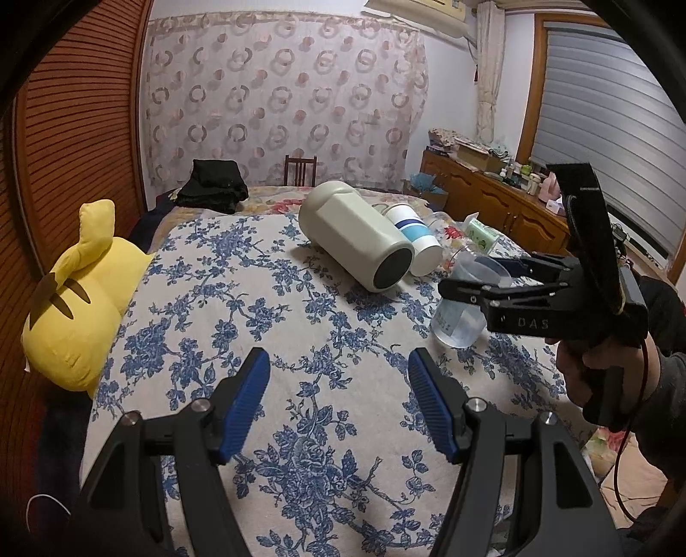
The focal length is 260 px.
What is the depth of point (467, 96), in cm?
179.7
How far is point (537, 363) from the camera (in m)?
0.228
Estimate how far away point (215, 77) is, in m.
1.308
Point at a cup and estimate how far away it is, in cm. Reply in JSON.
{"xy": [427, 248], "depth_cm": 30.1}
